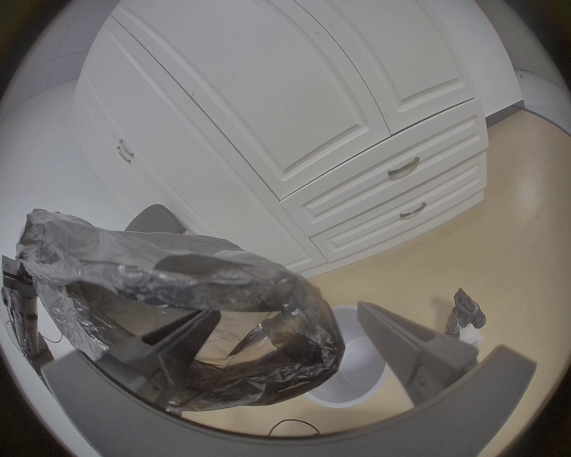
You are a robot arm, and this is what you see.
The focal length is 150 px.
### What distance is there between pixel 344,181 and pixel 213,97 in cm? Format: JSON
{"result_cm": 45.9}

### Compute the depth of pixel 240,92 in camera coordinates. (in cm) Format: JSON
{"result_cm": 31.9}

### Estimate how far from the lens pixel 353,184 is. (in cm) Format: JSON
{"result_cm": 43.8}

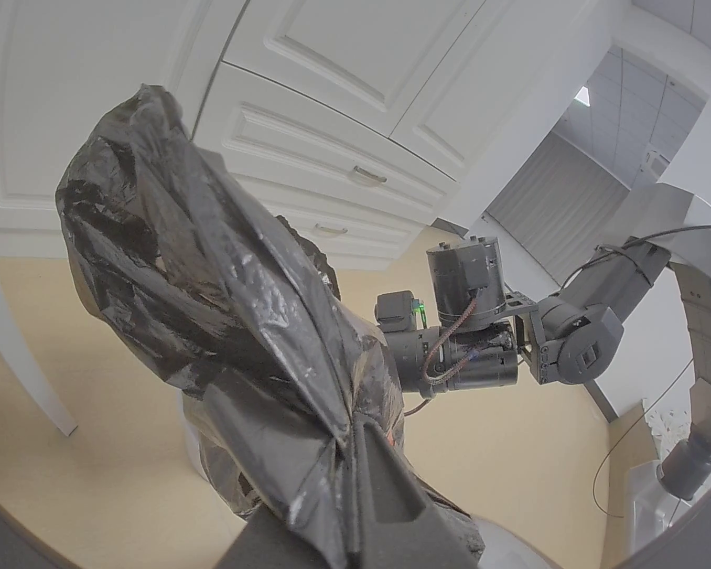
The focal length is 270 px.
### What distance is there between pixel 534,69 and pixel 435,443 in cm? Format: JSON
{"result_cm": 109.3}

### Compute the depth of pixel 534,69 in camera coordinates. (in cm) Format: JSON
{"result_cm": 58.9}

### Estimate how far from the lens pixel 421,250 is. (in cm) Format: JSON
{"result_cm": 156.1}

